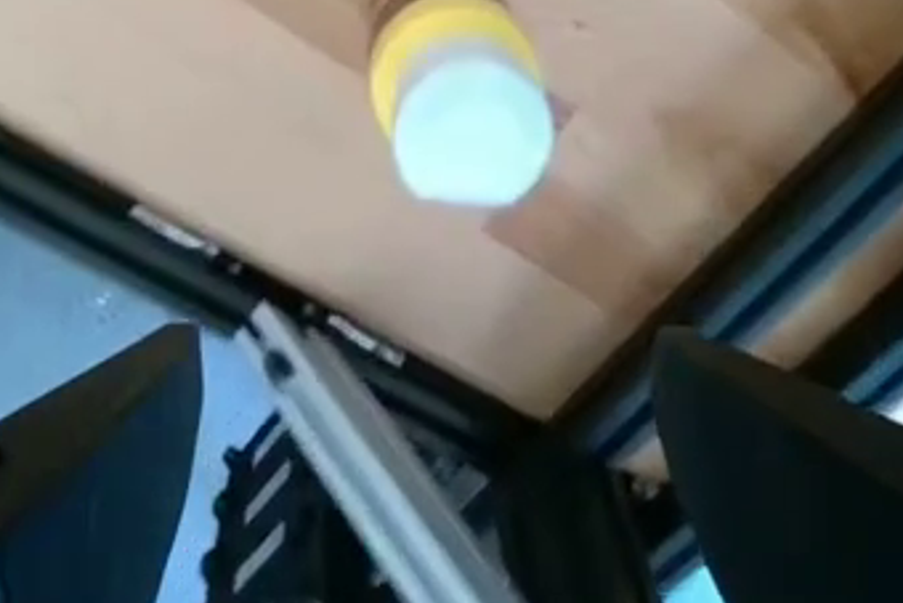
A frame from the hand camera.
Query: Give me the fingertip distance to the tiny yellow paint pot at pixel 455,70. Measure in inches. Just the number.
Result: 2.1
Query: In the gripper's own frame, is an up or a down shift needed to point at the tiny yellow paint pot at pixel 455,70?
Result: up
